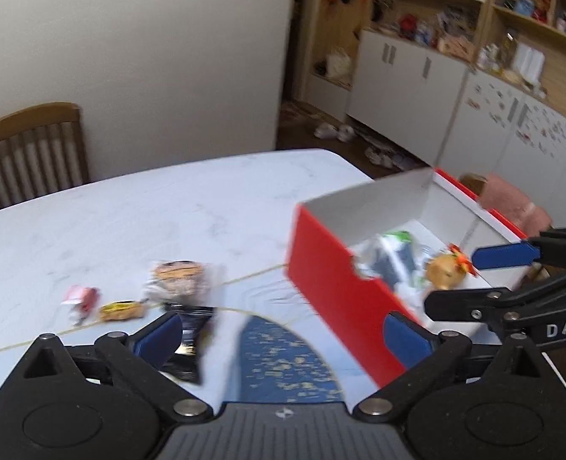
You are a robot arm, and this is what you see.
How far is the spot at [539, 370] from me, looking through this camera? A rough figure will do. 6 cm.
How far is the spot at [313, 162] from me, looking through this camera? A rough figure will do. 63 cm.
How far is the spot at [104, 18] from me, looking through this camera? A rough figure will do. 76 cm.
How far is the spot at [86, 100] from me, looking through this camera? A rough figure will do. 90 cm.
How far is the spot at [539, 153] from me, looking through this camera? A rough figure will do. 131 cm.
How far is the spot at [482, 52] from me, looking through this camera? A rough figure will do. 145 cm.
